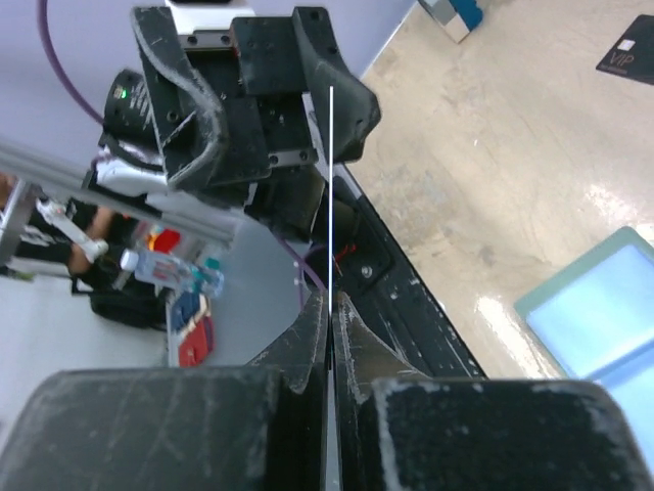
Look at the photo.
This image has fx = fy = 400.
Prompt: What depth would a depth sensor at the camera report for the spot at 568,341?
Response: 30.2 centimetres

Prompt: Estimate the real-world distance between the spot at 36,292 and the spot at 568,341.
Response: 307.9 centimetres

Prompt: What is the depth value of the spot at 504,37?
Response: 45.5 centimetres

Prompt: Depth estimate for the spot at 112,281, please.
Response: 158.3 centimetres

Prompt: Depth to the spot at 360,57, please.
Response: 68.4 centimetres

Prompt: how far away is the spot at 61,117 from the camera in this shot
Response: 59.5 centimetres

Prompt: ok so the spot at 36,292 and the spot at 248,321, which one is further away from the camera in this shot
Response: the spot at 36,292

